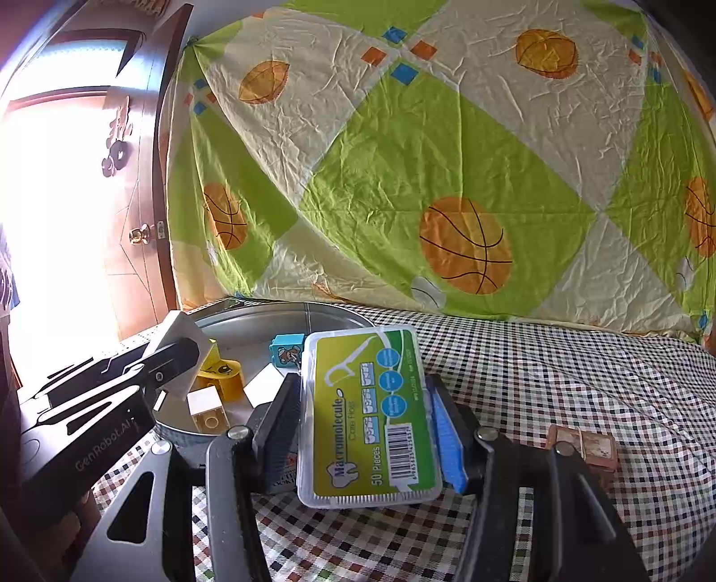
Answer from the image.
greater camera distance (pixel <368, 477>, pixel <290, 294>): pixel <290, 294>
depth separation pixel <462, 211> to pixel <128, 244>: 32 cm
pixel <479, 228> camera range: 39 cm
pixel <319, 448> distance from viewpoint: 9 cm
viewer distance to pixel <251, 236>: 56 cm
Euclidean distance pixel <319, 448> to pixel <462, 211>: 40 cm
